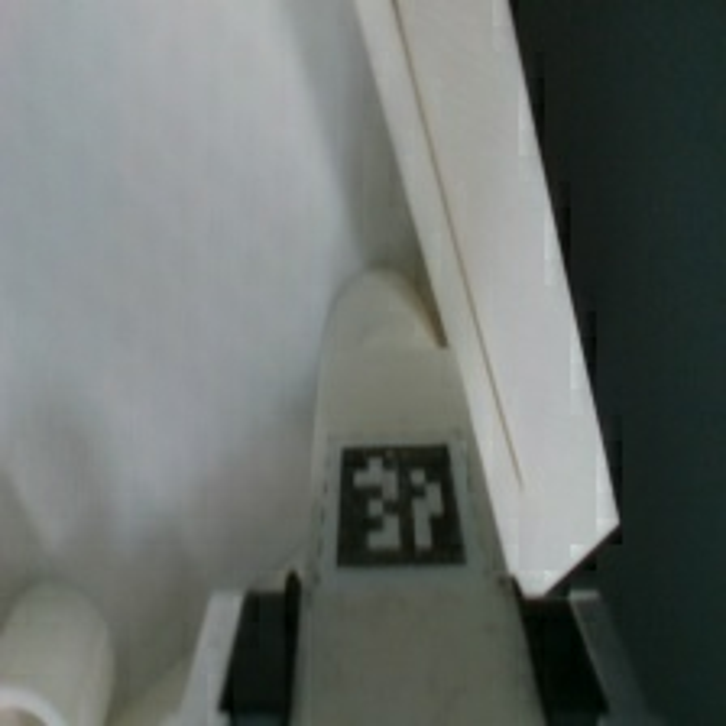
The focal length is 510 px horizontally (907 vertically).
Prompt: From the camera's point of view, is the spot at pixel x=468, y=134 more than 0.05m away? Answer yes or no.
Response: yes

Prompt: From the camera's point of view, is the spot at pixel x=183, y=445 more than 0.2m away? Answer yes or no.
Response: no

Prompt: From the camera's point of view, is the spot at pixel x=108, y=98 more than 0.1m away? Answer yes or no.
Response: yes

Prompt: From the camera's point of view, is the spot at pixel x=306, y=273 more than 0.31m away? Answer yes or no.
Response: no

